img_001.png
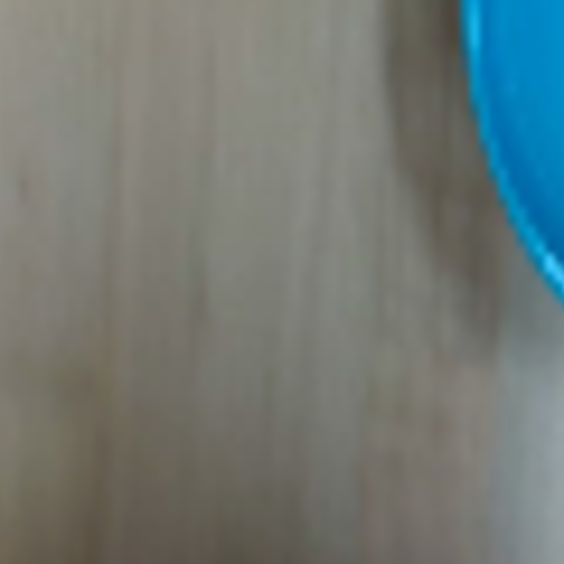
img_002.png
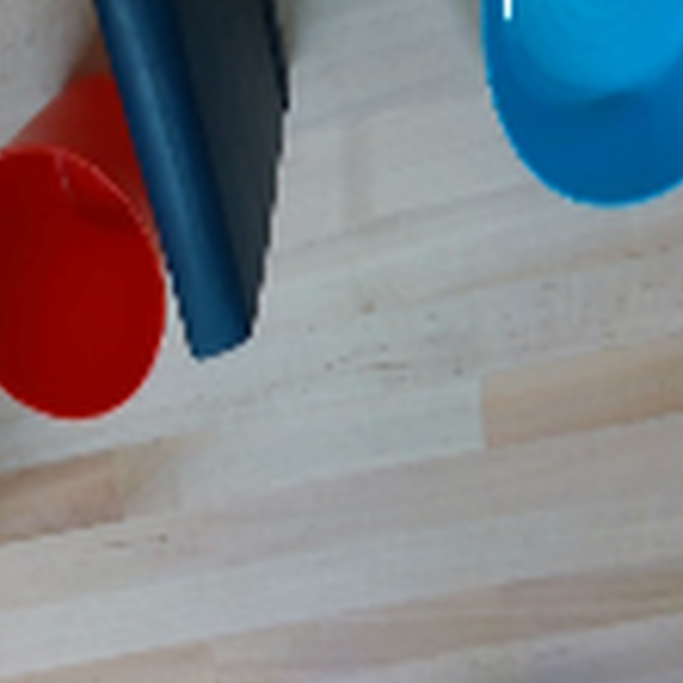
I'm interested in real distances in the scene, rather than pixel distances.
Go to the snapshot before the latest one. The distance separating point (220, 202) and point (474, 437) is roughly 81 millimeters.
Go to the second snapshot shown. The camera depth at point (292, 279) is 358 millimeters.
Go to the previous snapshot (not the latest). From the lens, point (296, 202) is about 302 millimeters away.
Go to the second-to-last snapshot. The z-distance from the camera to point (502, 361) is 300 millimeters.
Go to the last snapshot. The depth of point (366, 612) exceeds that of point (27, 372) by 142 millimeters.
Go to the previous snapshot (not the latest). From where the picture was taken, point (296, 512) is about 305 millimeters away.
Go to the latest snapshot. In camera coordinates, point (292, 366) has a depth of 374 millimeters.
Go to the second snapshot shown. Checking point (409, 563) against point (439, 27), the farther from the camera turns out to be point (409, 563).
